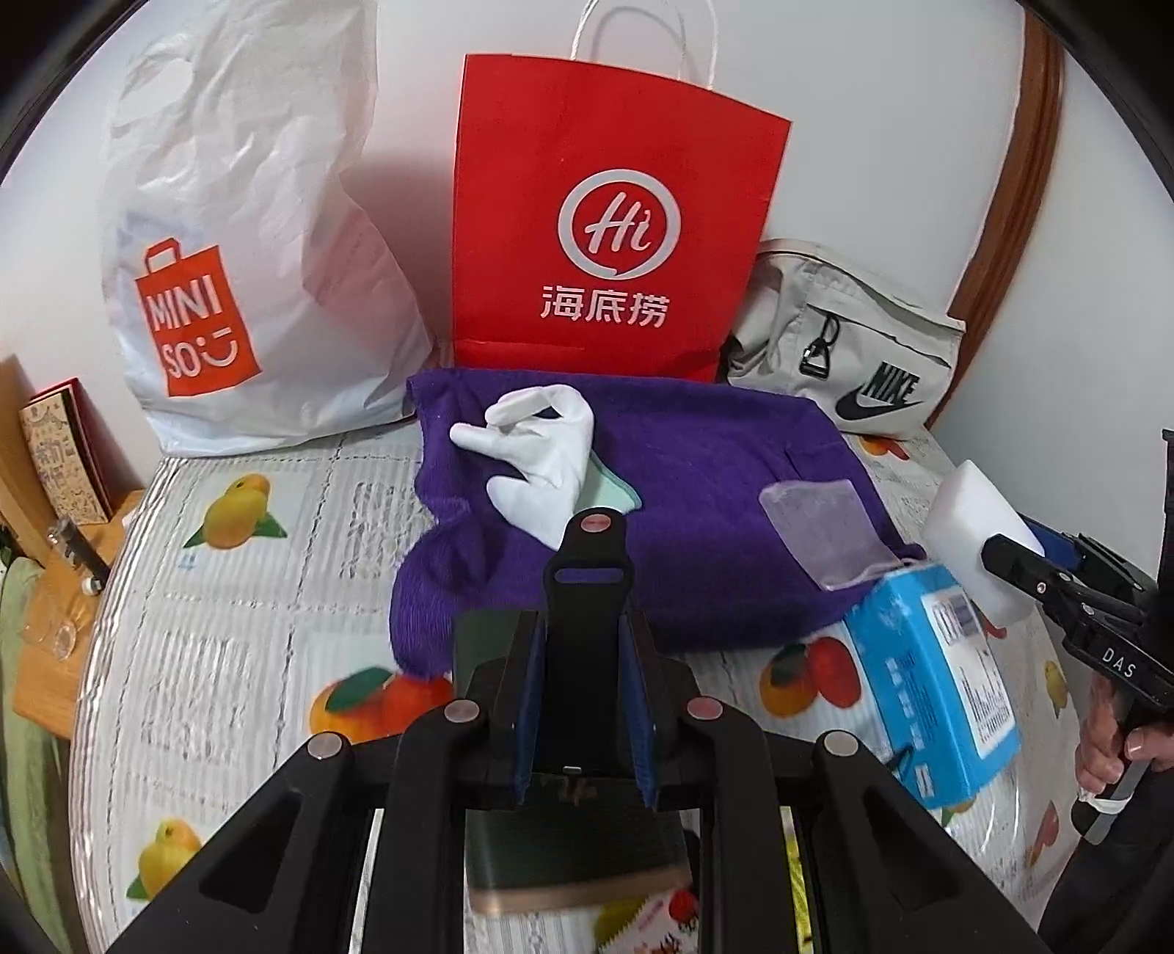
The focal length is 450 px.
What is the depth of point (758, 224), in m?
0.269
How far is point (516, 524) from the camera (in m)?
0.268
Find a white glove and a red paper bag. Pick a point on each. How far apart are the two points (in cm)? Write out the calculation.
White glove: pixel (548, 448), depth ≈ 27.0 cm
Red paper bag: pixel (609, 207), depth ≈ 25.2 cm
Gap across the image ≈ 17.0 cm
Depth gap = 27.0 - 25.2 = 1.8 cm
Distance = √(gap across the image² + depth gap²) = √(17.0² + 1.8²) = 17.1 cm
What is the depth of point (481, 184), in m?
0.230
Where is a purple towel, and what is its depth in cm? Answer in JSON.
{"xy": [719, 581], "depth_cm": 27.4}
